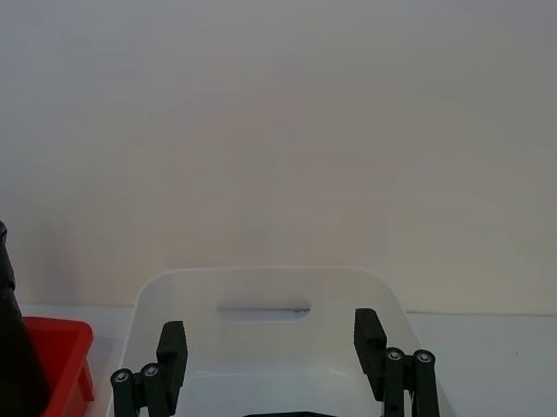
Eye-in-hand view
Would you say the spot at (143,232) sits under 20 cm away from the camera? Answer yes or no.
no
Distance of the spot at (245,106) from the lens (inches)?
13.1 in
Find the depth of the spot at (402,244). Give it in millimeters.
419 mm
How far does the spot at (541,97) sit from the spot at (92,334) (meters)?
0.407 m
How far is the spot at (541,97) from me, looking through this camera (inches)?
13.3 in
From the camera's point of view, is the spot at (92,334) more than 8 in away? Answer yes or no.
yes
